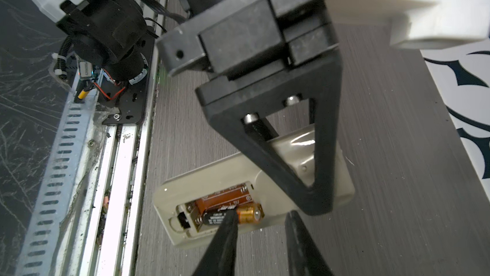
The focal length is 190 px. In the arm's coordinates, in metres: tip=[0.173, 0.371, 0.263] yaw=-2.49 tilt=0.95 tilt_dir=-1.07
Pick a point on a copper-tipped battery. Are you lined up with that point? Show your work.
Copper-tipped battery: pixel (249, 212)
Spot straight below the gripper: (252, 219)
Gap right in the picture ≈ -0.002 m
Gap up in the picture ≈ 0.004 m
Picture right, in the arm's axes = (cos(yaw), sin(yaw)) = (cos(-2.49), sin(-2.49)) = (-0.795, -0.606)
Picture up, in the arm's axes = (-sin(yaw), cos(yaw)) = (0.606, -0.795)
Move = gap right × picture right + gap up × picture up = -0.002 × (-0.795, -0.606) + 0.004 × (0.606, -0.795) = (0.004, -0.002) m
Goal = tip + move = (0.173, 0.371) + (0.004, -0.002) = (0.177, 0.369) m
Length of the move = √(0.004² + (-0.002)²) = 0.004 m
Lined up (within 0.02 m)? 0.004 < 0.02, so yes
